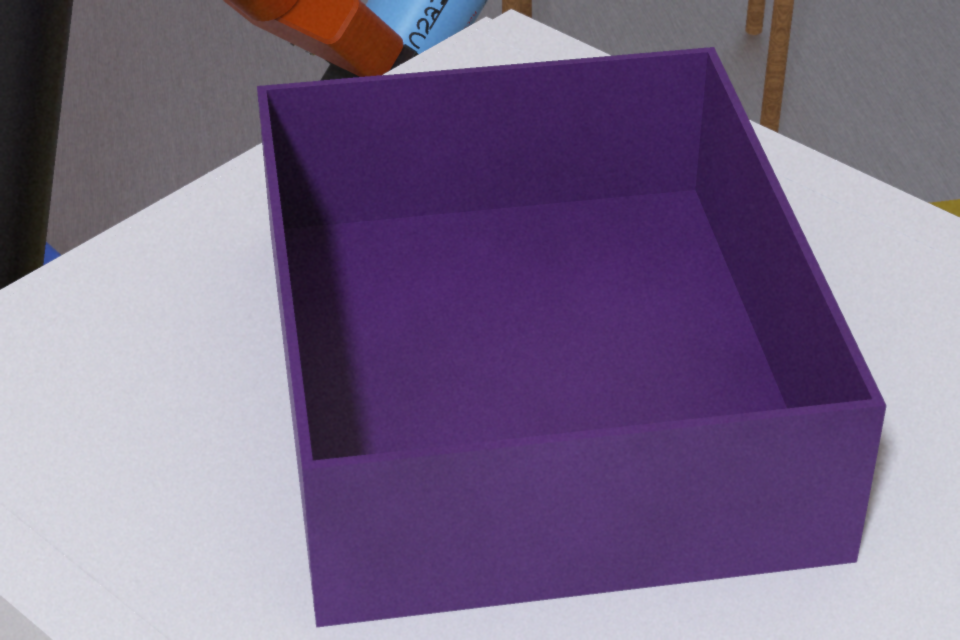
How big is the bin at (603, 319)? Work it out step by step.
Actual span ≈ 13.0 cm
Edge pixels: (285, 357), (832, 293)
Apparent span = √((832 - 285)² + (357 - 293)²) = 551 px
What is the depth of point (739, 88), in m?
2.913
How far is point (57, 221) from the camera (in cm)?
264.8
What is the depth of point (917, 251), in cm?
53.7
